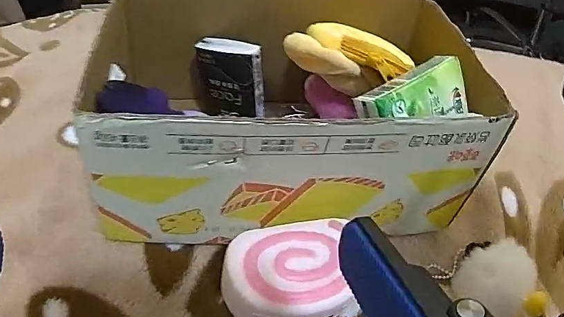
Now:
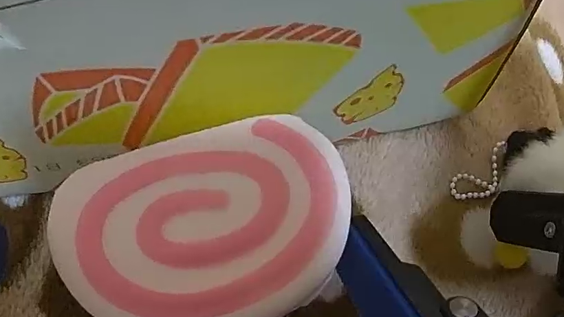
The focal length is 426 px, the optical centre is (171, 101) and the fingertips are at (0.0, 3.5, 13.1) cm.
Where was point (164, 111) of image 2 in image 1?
[287, 208]
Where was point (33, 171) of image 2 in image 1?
[202, 230]
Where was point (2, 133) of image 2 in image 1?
[203, 206]
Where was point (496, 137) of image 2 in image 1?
[459, 245]
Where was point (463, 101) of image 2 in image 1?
[437, 222]
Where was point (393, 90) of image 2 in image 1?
[396, 212]
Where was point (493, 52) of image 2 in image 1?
[455, 196]
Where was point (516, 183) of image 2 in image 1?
[463, 273]
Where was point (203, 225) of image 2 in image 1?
[304, 263]
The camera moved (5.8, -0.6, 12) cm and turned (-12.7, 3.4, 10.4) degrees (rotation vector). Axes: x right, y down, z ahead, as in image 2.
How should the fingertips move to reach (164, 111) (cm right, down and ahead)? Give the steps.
Same point in image 1: (287, 208)
Lens distortion: too large to triangulate
Depth: about 11.7 cm
Right of the camera = (x - centre x) * depth / focal length = (164 - 171) * 11.7 / 426 = -0.2 cm
Down from the camera = (y - centre y) * depth / focal length = (111 - 101) * 11.7 / 426 = 0.3 cm
Offset = (right, down, depth) - fingertips = (-0.2, 0.3, 11.7) - (0.0, 3.5, 13.1) = (-0.2, -3.2, -1.4) cm
Would closing now pinch that exact spot? no
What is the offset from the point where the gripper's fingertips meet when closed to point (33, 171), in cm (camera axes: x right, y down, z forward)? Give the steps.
Same point in image 1: (202, 230)
Lens distortion: small
With the camera's turn undone = (202, 230) rotated by (12.7, -3.4, -10.4) degrees = (189, 127)
Shift in x = 189 - 33 = 156 px
Pixels from centre = 189 - 171 = 18 px
Depth = (focal length * move right - pixels from centre * move ahead) / shift = (426 * 5.8 - 18 * 12) / 156 = (2470.8 - 216) / 156 = 2254.8 / 156 = 14.5 cm
Right of the camera: about -4.9 cm
Down from the camera: about 2.5 cm
Offset = (right, down, depth) - fingertips = (-4.9, 2.5, 14.5) - (0.0, 3.5, 13.1) = (-4.9, -1.0, 1.4) cm
Would closing now pinch that exact spot? no
